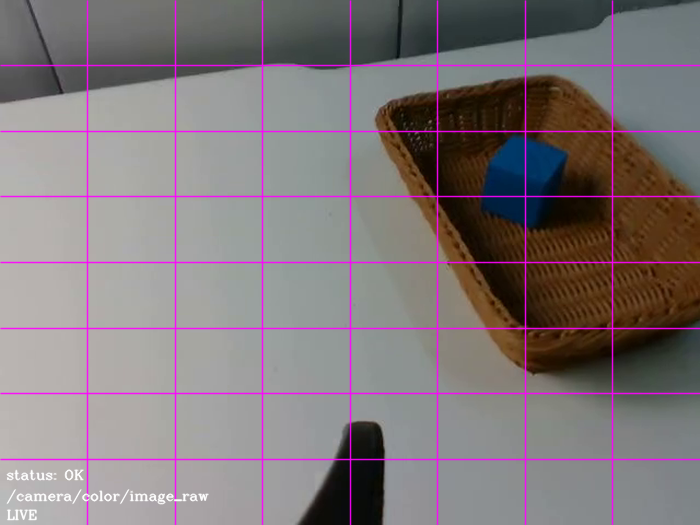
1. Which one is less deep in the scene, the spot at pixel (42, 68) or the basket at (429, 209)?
The basket at (429, 209)
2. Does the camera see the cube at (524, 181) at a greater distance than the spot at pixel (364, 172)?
Nope
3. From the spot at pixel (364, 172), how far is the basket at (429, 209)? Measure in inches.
5.6in
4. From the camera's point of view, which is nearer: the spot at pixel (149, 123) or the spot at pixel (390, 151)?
The spot at pixel (390, 151)
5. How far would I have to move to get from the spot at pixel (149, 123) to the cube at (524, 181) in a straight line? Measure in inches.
15.5in
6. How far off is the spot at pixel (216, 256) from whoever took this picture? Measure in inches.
22.3in
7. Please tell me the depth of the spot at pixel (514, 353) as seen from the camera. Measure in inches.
18.2in
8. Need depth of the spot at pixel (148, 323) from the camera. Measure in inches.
20.4in
